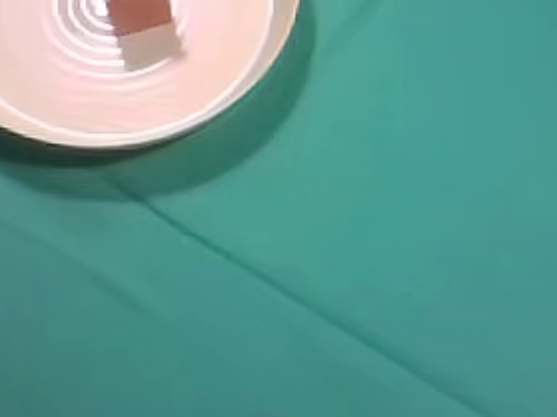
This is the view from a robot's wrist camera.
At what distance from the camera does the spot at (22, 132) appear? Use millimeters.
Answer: 465 mm.
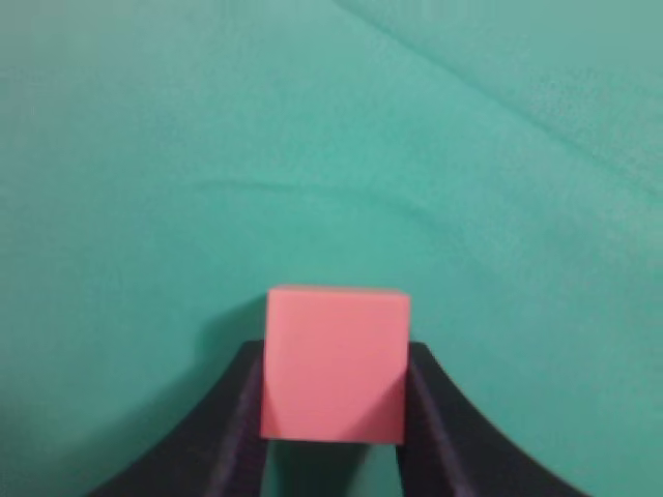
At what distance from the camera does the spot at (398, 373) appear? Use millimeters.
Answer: 101 mm.
